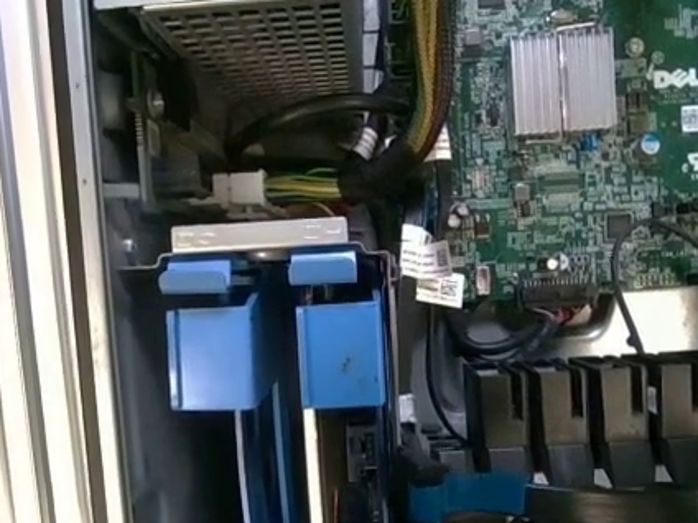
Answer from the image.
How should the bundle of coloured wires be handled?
Move it gently without pulling or sharply bending the wires.
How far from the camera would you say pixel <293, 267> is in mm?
159
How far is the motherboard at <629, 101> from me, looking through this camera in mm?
297
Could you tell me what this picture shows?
It shows the inside of an open computer or server chassis, with a green circuit board, a silver heatsink, bundled cables, blue plastic parts and a row of black plastic pieces.
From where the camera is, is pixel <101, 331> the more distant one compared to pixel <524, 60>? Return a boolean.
False
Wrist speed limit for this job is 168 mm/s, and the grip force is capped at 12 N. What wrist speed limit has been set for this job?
The wrist speed limit is 168 mm/s.
